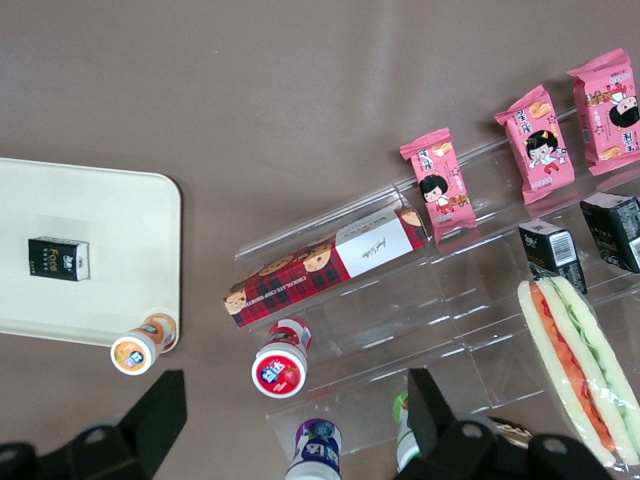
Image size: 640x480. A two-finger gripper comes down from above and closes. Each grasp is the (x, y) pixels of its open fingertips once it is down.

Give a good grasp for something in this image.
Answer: [[124, 324], [163, 365]]

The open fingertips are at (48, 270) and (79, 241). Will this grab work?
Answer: No

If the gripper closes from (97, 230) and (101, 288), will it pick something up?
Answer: No

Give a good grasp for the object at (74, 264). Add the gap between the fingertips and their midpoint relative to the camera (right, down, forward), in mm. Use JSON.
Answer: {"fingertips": [[54, 280], [80, 232]], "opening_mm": 90, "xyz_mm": [-374, 24, 555]}

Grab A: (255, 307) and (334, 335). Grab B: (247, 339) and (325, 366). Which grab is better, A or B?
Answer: B

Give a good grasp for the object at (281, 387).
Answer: [[250, 347], [316, 372]]

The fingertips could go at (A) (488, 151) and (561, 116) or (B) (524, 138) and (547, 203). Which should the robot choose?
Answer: A

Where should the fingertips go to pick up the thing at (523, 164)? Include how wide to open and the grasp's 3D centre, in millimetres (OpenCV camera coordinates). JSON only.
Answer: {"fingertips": [[494, 159], [563, 133]], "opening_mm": 81, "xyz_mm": [239, -110, 448]}

